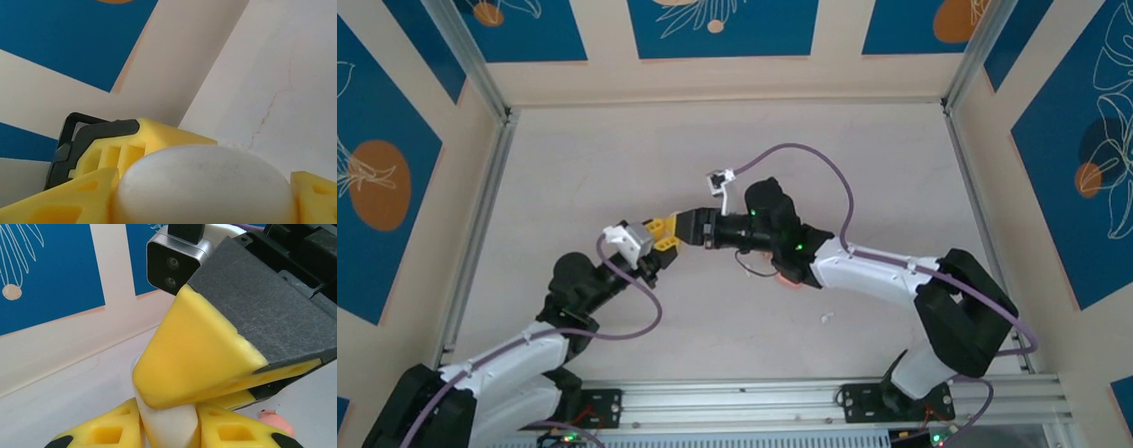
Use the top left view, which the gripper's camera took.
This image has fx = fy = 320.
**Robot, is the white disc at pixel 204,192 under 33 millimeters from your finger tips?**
Yes.

